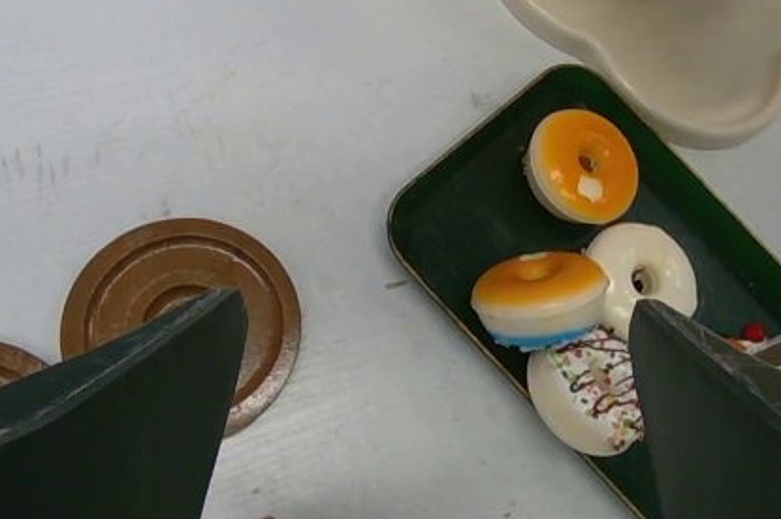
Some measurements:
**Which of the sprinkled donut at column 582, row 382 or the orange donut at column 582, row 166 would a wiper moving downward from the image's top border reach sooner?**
the orange donut

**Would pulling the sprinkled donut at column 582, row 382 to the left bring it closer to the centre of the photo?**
yes

